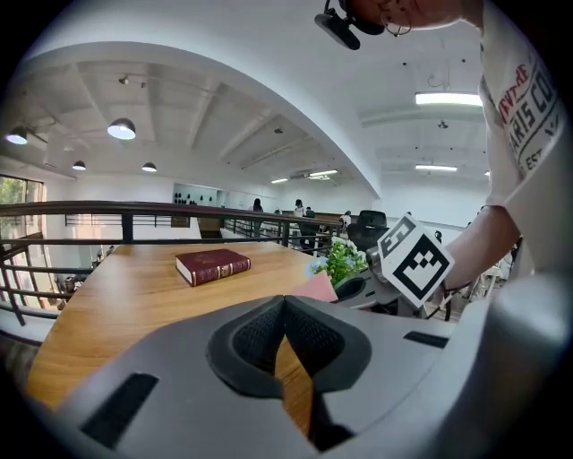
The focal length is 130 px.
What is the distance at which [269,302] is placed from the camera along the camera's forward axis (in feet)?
0.306

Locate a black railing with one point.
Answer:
(134, 215)

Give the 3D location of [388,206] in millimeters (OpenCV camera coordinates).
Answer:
(3638, -833, 4009)

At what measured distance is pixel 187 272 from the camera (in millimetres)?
313

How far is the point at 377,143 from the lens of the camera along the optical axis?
2924 millimetres

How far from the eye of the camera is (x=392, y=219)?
12.842ft

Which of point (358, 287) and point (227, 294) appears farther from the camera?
point (227, 294)

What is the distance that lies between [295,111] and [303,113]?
8.0 centimetres

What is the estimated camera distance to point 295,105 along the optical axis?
107.5 centimetres

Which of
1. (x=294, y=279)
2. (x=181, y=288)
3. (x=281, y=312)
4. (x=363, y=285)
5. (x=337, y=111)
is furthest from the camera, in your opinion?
(x=337, y=111)

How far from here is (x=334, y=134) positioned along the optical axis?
5.328ft

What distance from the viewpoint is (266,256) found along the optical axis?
68.4 cm

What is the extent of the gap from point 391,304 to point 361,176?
324.8 centimetres

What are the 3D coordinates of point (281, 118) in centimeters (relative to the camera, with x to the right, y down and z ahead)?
(-5.6, -267.5, 269.6)

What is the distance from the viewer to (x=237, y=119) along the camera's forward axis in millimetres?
2828

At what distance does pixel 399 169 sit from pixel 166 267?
5.932m

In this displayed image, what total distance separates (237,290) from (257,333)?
31.4 centimetres

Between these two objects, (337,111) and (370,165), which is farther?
(370,165)

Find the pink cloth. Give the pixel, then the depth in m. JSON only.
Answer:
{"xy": [312, 289], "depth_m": 0.200}
